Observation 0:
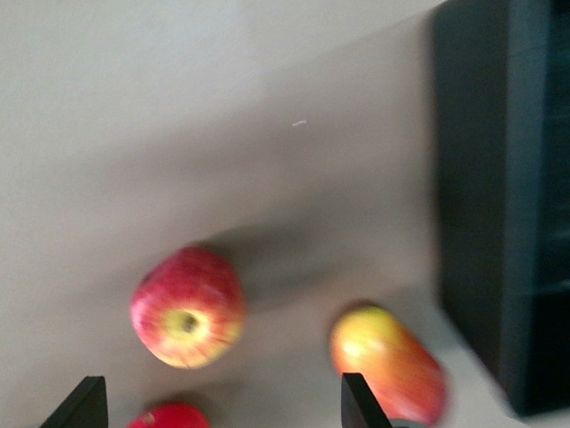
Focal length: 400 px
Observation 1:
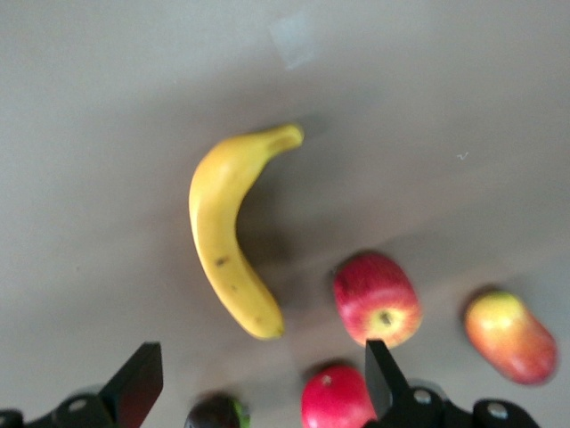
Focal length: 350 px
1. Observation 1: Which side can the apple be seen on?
right
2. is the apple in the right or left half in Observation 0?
left
